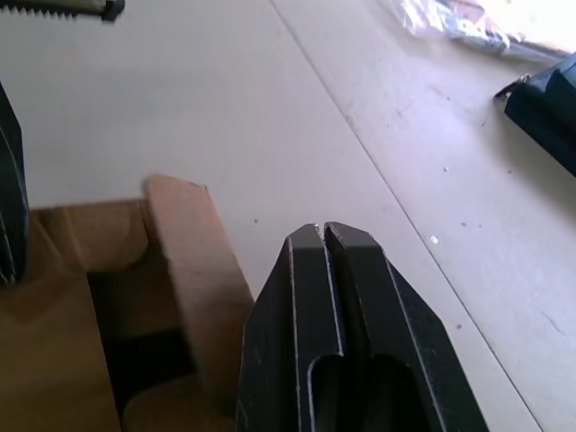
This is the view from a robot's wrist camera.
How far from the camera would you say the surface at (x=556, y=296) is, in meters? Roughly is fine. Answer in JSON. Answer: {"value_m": 0.27}
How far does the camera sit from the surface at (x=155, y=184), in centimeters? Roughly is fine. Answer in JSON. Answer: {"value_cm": 12}
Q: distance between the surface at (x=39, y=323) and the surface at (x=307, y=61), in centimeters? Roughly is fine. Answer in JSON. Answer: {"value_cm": 27}
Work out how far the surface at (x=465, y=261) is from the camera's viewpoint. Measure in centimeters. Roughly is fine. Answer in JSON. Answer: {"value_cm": 25}
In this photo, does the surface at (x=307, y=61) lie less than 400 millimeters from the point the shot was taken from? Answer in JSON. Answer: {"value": true}
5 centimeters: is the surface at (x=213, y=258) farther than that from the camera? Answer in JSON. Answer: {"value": true}
